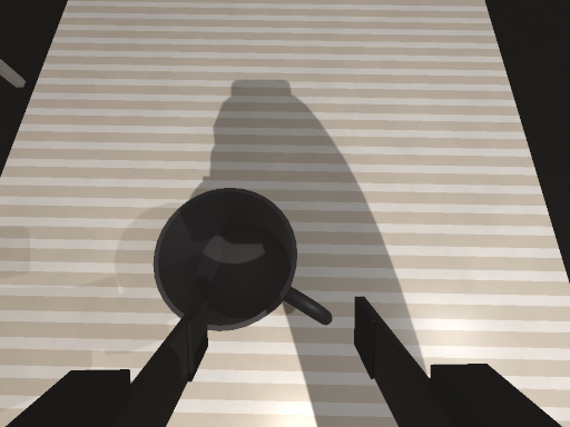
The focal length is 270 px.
From the camera, how far is the mug at 231,259 (mm)?
252 mm
What's the depth of pixel 179,126 in this frame (mm)?
303 mm
how far is it the mug at 231,259 to pixel 269,72
Measure in mm.
225 mm
Find the distance between pixel 371,204 and the camera. Measure in mm.
274 mm
Which one is more distant from the lens: pixel 479,118 or pixel 51,300?
pixel 479,118
Depth of pixel 560,219 minus depth of pixel 269,72 (mm)?
613 mm
